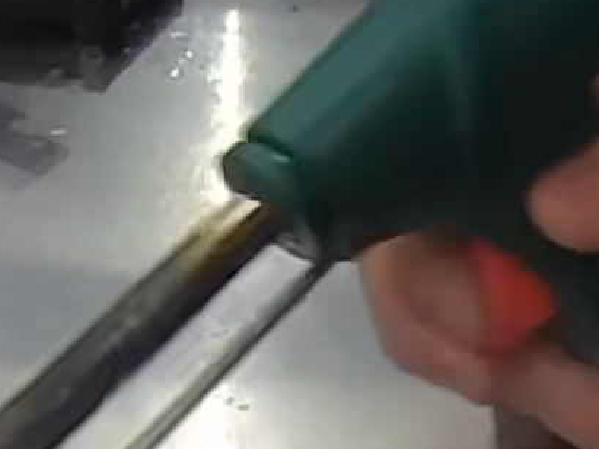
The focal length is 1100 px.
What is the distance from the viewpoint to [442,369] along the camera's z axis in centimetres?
24.2

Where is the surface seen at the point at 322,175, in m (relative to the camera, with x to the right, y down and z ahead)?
(0.004, -0.009, 0.203)

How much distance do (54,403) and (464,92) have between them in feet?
0.325

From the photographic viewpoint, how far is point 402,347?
23.9 cm

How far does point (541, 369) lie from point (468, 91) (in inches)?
2.73

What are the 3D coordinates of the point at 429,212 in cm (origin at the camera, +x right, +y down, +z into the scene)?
(2.5, -0.3, 22.1)

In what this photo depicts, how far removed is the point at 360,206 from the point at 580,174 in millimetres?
46

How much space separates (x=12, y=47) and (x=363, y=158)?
32.3 cm

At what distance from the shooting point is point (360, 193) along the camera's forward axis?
211 millimetres

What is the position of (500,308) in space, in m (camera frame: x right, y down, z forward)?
(0.042, 0.017, 0.239)

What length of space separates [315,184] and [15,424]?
0.068m

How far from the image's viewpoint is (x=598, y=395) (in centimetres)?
25.6

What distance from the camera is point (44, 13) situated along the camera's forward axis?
474 mm

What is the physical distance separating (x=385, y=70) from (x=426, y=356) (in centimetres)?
6.5

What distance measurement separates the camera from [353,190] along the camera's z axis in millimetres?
209

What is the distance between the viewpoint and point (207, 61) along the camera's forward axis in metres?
0.457

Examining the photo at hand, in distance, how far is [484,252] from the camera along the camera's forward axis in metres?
0.232

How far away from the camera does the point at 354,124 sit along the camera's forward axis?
204 mm
